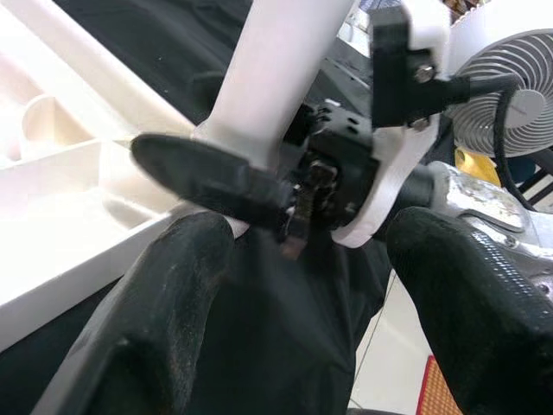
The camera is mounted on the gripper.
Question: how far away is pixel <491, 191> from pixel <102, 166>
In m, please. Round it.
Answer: approx 0.21 m

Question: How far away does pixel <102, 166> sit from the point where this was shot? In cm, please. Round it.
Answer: Depth: 20 cm.

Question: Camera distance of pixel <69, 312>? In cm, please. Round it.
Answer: Looks like 15 cm.

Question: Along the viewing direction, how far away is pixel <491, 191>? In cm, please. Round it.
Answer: About 18 cm.

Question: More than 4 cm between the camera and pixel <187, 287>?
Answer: Yes.

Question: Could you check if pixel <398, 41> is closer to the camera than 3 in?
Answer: No.

